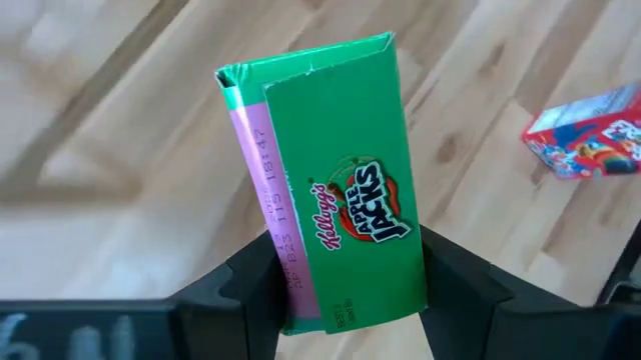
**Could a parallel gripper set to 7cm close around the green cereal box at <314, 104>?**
yep

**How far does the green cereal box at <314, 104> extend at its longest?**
approximately 6.8cm

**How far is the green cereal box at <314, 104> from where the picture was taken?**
approximately 7.0cm

